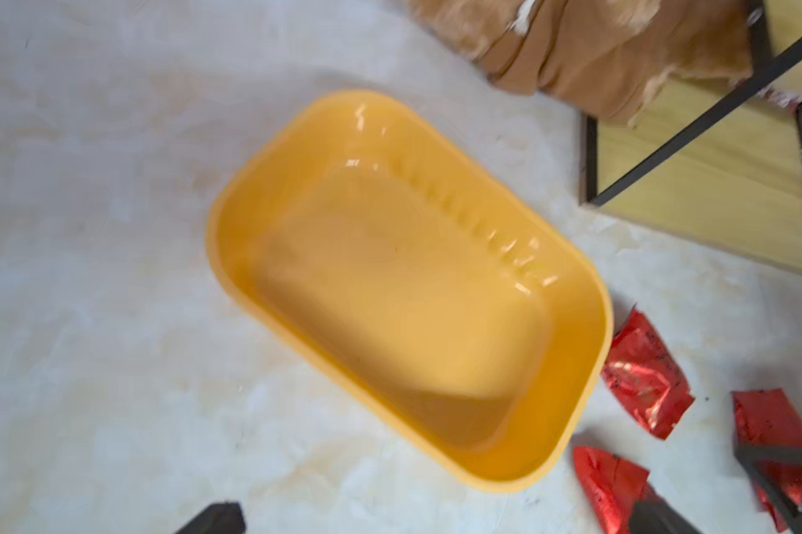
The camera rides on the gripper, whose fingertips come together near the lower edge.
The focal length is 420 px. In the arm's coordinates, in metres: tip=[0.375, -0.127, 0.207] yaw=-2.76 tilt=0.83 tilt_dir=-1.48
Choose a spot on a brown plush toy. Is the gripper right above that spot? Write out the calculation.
Brown plush toy: at (583, 29)
Spot straight below the gripper: (344, 467)
Gap right in the image ≈ 0.141 m
Gap up in the image ≈ 0.277 m
Image right, in the arm's axes = (cos(yaw), sin(yaw)) = (cos(-2.76), sin(-2.76)) = (-0.928, -0.372)
Image up, in the arm's axes = (-sin(yaw), cos(yaw)) = (0.372, -0.928)
Move = gap right * image right + gap up * image up = 0.141 * (-0.928, -0.372) + 0.277 * (0.372, -0.928) = (-0.028, -0.310) m
Target = tip + move = (0.375, -0.127) + (-0.028, -0.310) = (0.347, -0.437) m
Distance to move = sqrt((-0.028)^2 + (-0.310)^2) = 0.311 m
Lined up (within 0.02 m)? 0.311 >= 0.02, so no
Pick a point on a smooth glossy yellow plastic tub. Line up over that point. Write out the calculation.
Smooth glossy yellow plastic tub: at (379, 252)
Spot straight below the gripper: (344, 467)
Gap right in the image ≈ 0.017 m
Gap up in the image ≈ 0.143 m
Image right, in the arm's axes = (cos(yaw), sin(yaw)) = (cos(-2.76), sin(-2.76)) = (-0.928, -0.372)
Image up, in the arm's axes = (-sin(yaw), cos(yaw)) = (0.372, -0.928)
Move = gap right * image right + gap up * image up = 0.017 * (-0.928, -0.372) + 0.143 * (0.372, -0.928) = (0.037, -0.139) m
Target = tip + move = (0.375, -0.127) + (0.037, -0.139) = (0.412, -0.266) m
Distance to move = sqrt(0.037^2 + (-0.139)^2) = 0.144 m
Already lined up (within 0.02 m)? 0.144 >= 0.02, so no
